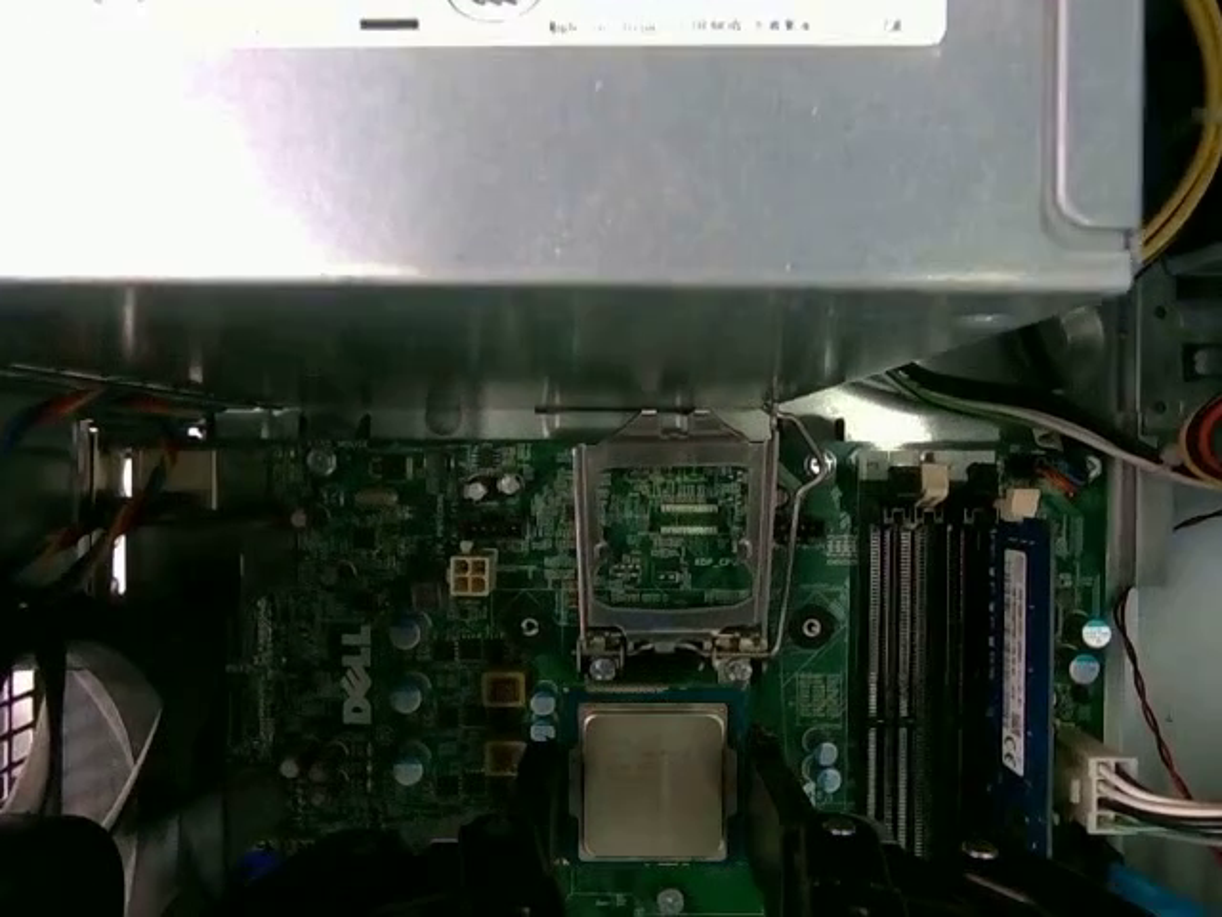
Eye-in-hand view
What's the cpu's width?
1. 1.6 cm 2. 2.9 cm 3. 5.1 cm

2.

Depth to the socket, please.
1. 20.3 cm 2. 9.5 cm 3. 2.1 cm 4. 4.4 cm

1.

what is distance between the cpu at [655, 780] and the socket at [678, 545]
1. 4.2 cm 2. 6.7 cm 3. 2.7 cm

2.

